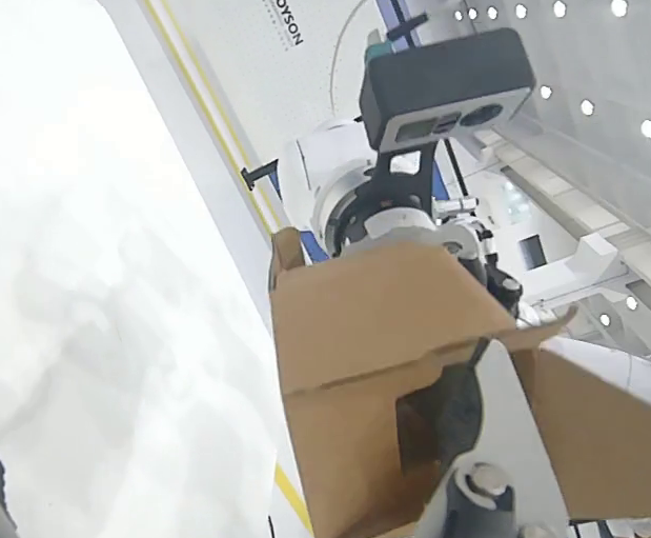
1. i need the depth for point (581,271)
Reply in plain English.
The camera is separated from point (581,271) by 5.97 m.
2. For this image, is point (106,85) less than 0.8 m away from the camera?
Yep
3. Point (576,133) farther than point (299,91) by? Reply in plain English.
In this image, point (576,133) is behind point (299,91) by roughly 3.90 m.
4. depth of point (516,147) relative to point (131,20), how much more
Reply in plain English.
Behind point (131,20), at a greater camera distance, sits point (516,147), by 4.63 m.
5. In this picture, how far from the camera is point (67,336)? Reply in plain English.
Point (67,336) lies at roughly 0.34 m from the camera.
